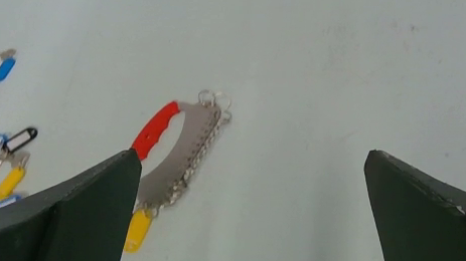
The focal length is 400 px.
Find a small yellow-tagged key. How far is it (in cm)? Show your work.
Position in the image: (140, 223)
Edge pixels: (130, 252), (144, 211)
Apparent size = √((144 - 130)² + (252 - 211)²) = 43 px
Physical size ≈ 4.5 cm
Distance = focal length × physical size / apparent size = 400 × 4.5 / 43 = 41.9 cm
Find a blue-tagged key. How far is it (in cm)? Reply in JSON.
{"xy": [7, 64], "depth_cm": 64.1}
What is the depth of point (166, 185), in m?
0.453
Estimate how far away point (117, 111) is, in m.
0.533
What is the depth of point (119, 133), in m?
0.513
